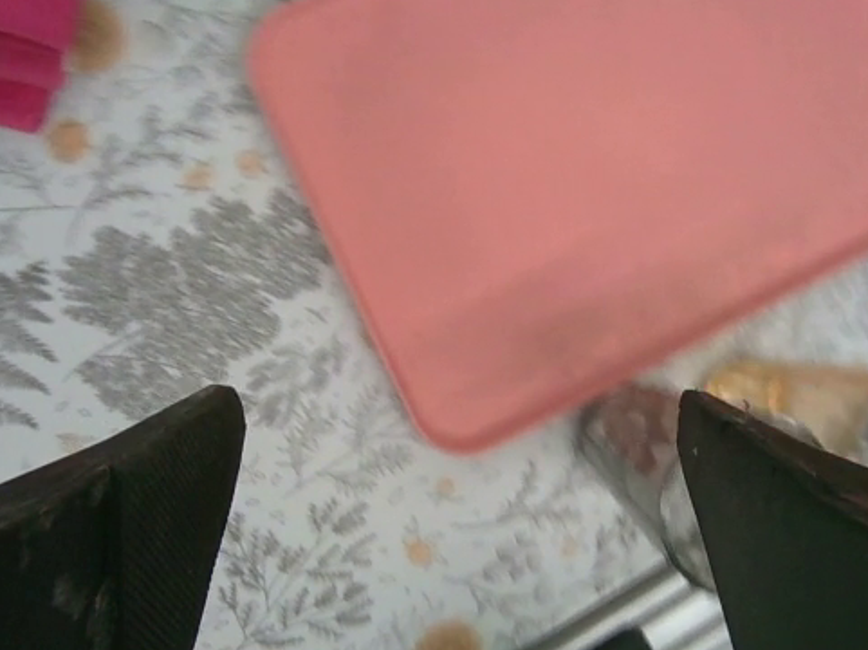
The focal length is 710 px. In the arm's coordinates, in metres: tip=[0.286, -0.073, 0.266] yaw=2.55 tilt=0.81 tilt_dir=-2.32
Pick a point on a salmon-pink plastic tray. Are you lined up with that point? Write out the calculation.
Salmon-pink plastic tray: at (592, 123)
Going straight down, the gripper lands at: (386, 315)
Offset right in the image ≈ 0.121 m
Offset up in the image ≈ 0.112 m
Image right, in the arm's axes = (cos(yaw), sin(yaw)) = (cos(2.55), sin(2.55)) = (-0.830, 0.558)
Image up, in the arm's axes = (-sin(yaw), cos(yaw)) = (-0.558, -0.830)
Move = offset right × image right + offset up × image up = 0.121 × (-0.830, 0.558) + 0.112 × (-0.558, -0.830) = (-0.163, -0.025) m
Goal = tip + move = (0.286, -0.073) + (-0.163, -0.025) = (0.123, -0.098) m
Length of the move = √((-0.163)² + (-0.025)²) = 0.165 m
Lined up (within 0.02 m)? 0.165 ≥ 0.02, so no
